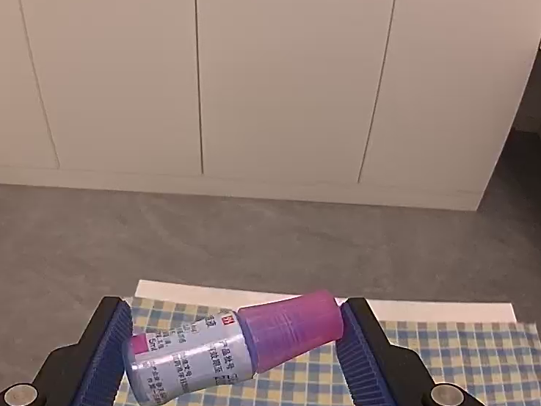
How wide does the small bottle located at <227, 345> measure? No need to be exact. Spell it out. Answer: Two centimetres
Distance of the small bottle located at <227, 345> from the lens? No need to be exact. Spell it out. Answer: Ten centimetres
